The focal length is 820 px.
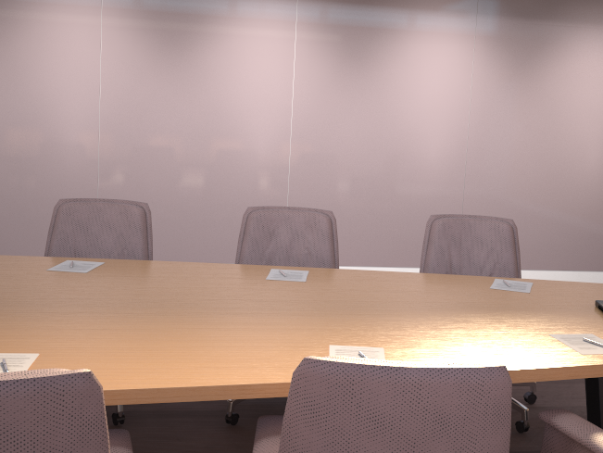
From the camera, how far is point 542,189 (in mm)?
7276

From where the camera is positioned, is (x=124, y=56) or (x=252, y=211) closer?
(x=252, y=211)

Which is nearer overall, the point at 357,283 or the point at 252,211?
the point at 357,283

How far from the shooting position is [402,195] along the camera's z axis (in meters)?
7.12

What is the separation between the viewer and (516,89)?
23.3 feet

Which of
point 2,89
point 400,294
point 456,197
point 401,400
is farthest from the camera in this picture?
point 456,197

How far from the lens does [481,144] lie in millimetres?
7140

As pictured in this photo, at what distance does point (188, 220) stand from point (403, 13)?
2.52 metres

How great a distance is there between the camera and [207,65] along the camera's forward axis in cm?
674

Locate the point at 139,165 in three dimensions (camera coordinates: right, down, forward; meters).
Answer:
(-1.32, -0.50, 6.80)

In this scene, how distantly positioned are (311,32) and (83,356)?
4.92 meters

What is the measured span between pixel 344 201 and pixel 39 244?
8.30 feet

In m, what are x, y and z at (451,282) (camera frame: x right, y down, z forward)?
(0.66, 0.25, 3.61)

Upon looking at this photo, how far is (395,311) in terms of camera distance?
3030mm

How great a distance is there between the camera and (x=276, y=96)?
6.85 m

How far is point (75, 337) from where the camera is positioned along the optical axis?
2534 mm

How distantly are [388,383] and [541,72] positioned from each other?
19.5 feet

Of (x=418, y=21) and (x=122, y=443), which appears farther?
(x=418, y=21)

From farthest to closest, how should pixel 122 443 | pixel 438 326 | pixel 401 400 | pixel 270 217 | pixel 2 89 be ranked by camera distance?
pixel 2 89, pixel 270 217, pixel 438 326, pixel 122 443, pixel 401 400

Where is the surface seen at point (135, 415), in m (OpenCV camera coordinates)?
(-0.78, 0.89, 3.93)

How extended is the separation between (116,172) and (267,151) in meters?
1.24

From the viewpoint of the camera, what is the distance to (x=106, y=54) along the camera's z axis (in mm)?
6630

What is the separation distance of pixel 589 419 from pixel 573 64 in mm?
4297
